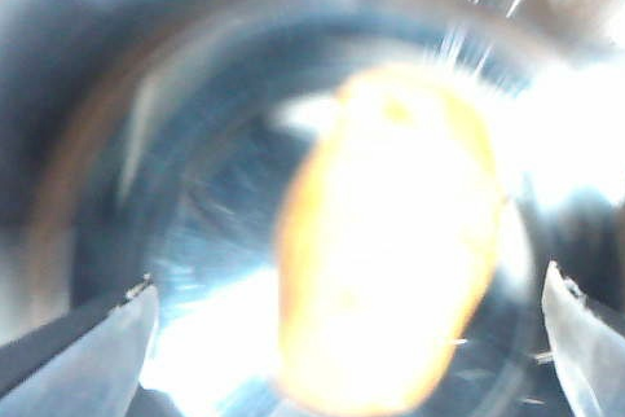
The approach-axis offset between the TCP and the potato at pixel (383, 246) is 6 mm.
